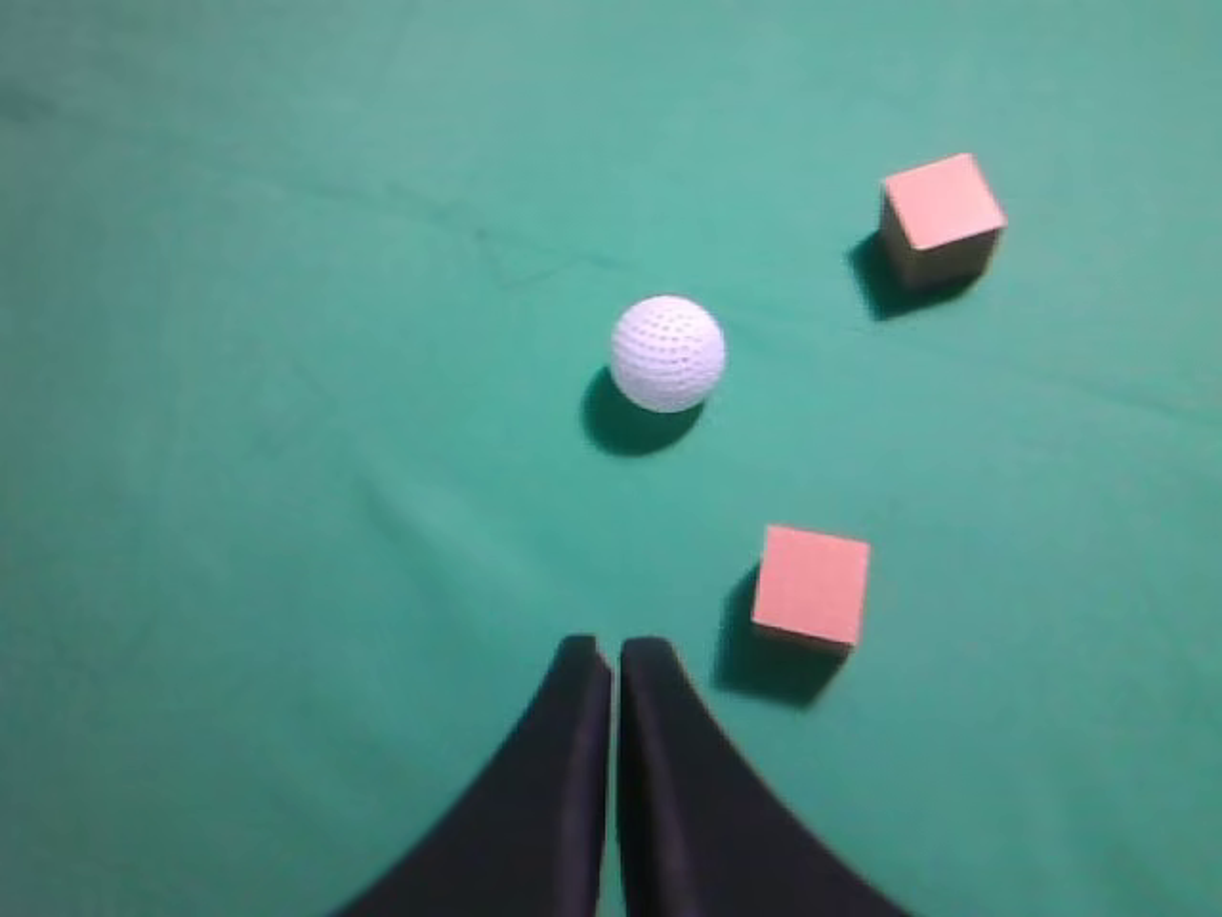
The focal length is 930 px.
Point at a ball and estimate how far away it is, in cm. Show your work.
Position in the image: (667, 354)
Edges: (668, 295), (668, 413)
Size in pixels = 413 - 295 = 118 px
Actual size ≈ 4.1 cm
Distance = focal length · actual size / size in pixels = 930 · 4.1 / 118 = 32.3 cm
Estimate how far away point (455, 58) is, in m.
0.427
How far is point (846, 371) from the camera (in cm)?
34.1
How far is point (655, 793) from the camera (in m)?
0.080
